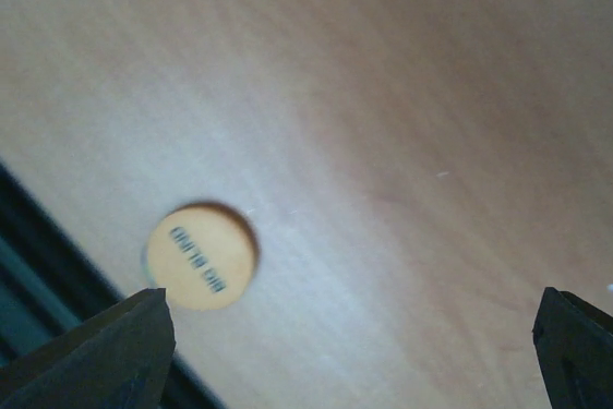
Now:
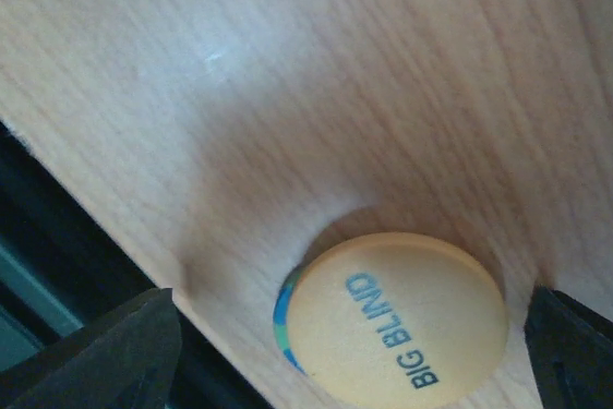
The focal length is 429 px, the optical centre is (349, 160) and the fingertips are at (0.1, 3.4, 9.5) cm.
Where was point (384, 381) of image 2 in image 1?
[196, 289]
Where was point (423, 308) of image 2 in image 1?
[211, 244]
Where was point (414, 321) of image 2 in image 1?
[207, 252]
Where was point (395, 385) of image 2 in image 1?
[202, 291]
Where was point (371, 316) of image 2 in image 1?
[185, 250]
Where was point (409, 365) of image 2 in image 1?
[208, 279]
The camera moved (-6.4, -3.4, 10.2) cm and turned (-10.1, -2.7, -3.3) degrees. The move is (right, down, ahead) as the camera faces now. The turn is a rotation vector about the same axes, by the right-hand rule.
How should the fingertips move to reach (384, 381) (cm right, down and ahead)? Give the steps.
Match in image 1: (196, 289)
Lens distortion: small
With the camera's turn undone = (196, 289) rotated by (10.1, 2.7, 3.3) degrees = (219, 201)
Shift in y = 201 − 381 = -180 px
Pixels from centre = 201 − 160 = 41 px
Depth = (focal length × move down − pixels from centre × move ahead) / shift = (429 × (-3.4) − 41 × 10.2) / (-180) = (-1458.6 − 418.2) / (-180) = -1876.8 / (-180) = 10.4 cm
Right of the camera = (x − centre x) × depth / focal length = (384 − 349) × 10.4 / 429 = 0.8 cm
Down from the camera = (y − centre y) × depth / focal length = (381 − 160) × 10.4 / 429 = 5.4 cm
Offset = (right, down, depth) − fingertips = (0.8, 5.4, 10.4) − (0.1, 3.4, 9.5) = (0.7, 2.0, 0.9) cm
Between the fingers? no
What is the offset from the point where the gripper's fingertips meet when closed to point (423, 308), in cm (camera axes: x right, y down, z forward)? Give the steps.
Match in image 1: (211, 244)
Lens distortion: small
With the camera's turn undone = (211, 244) rotated by (10.1, 2.7, 3.3) degrees = (233, 160)
Shift in x = 233 − 423 = -190 px
Pixels from centre = 233 − 349 = -116 px
Depth = (focal length × move right − pixels from centre × move ahead) / shift = (429 × (-6.4) − (-116) × 10.2) / (-190) = (-2745.6 − (-1183.2)) / (-190) = -1562.4 / (-190) = 8.2 cm
Right of the camera = (x − centre x) × depth / focal length = (423 − 349) × 8.2 / 429 = 1.4 cm
Down from the camera = (y − centre y) × depth / focal length = (308 − 160) × 8.2 / 429 = 2.8 cm
Offset = (right, down, depth) − fingertips = (1.4, 2.8, 8.2) − (0.1, 3.4, 9.5) = (1.3, -0.6, -1.3) cm
Between the fingers? maybe
